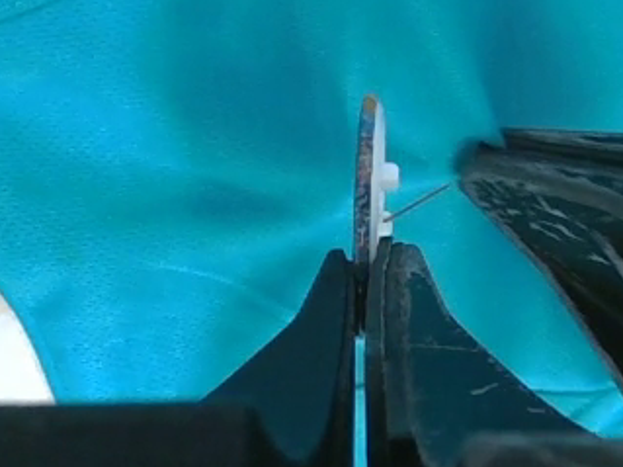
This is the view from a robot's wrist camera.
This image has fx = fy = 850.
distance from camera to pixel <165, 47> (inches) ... 6.8
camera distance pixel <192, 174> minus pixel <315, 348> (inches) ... 3.3
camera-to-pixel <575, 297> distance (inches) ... 7.0
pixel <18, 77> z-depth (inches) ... 6.5
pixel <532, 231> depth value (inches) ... 7.1
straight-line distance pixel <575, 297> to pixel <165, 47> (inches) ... 4.0
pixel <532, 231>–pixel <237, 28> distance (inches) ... 3.0
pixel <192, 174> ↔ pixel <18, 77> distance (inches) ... 1.6
